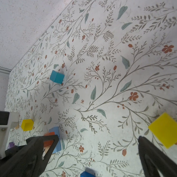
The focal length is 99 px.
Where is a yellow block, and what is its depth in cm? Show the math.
Position in the image: (168, 131)
Endpoints: (158, 139), (176, 122)
Apparent size = √((176 − 158)² + (139 − 122)²) = 25 px
Actual size ≈ 3.0 cm
Depth = focal length × actual size ÷ apparent size = 99 × 3.0 ÷ 25 = 11.9 cm
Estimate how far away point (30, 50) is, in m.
0.553
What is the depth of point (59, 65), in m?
0.349
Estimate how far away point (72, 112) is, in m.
0.270
